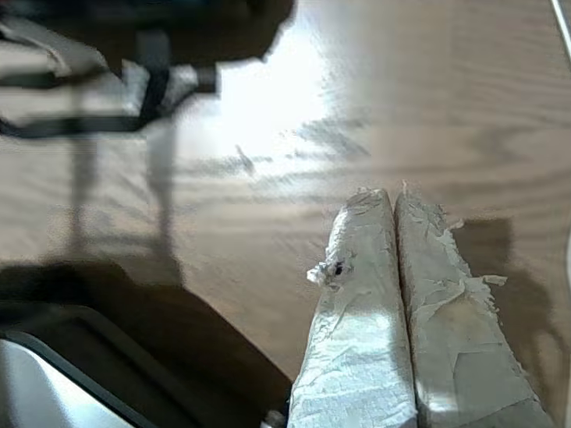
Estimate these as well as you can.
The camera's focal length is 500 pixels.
- distance from camera to the spot at (x=566, y=281)?
- 0.53 m
- distance from camera to the spot at (x=159, y=409)?
- 0.37 m
- distance from camera to the spot at (x=222, y=394)?
- 0.57 m
- distance from camera to the spot at (x=345, y=5)?
- 0.53 m
- distance from camera to the spot at (x=136, y=312)?
- 0.60 m
